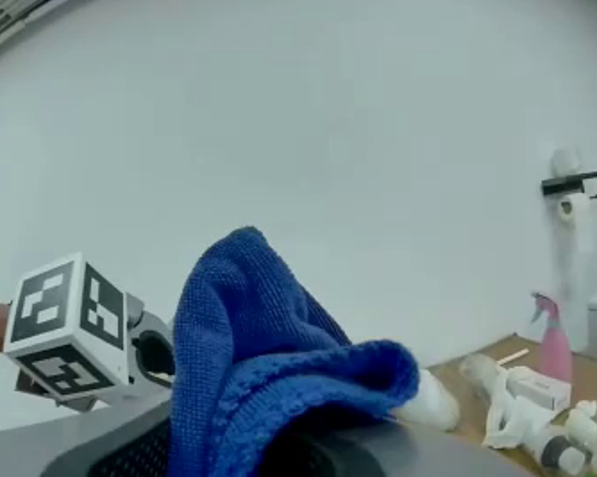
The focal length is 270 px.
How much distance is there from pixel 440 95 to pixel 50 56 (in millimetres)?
1752

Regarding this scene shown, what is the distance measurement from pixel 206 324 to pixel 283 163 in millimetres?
790

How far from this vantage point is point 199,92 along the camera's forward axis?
2.785 ft

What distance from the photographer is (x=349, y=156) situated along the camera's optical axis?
2.798 ft

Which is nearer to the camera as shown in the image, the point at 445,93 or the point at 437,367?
the point at 437,367

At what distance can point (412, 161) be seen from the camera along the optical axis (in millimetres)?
871

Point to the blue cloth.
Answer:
(249,365)

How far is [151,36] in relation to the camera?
0.882 metres

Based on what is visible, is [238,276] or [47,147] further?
[47,147]

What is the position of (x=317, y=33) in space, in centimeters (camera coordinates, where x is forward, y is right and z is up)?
(93.0, 11.4, 77.9)

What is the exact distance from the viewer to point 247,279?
92mm

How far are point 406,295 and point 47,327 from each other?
2.777 feet

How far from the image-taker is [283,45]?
90.8 cm

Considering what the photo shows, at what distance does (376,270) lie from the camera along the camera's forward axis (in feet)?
2.642

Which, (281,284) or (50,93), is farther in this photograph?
(50,93)

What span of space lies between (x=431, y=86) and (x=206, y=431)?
1.178 meters

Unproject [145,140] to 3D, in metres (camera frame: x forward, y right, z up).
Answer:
(0.803, -0.509, 0.355)

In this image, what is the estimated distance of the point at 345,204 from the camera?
82.7 centimetres
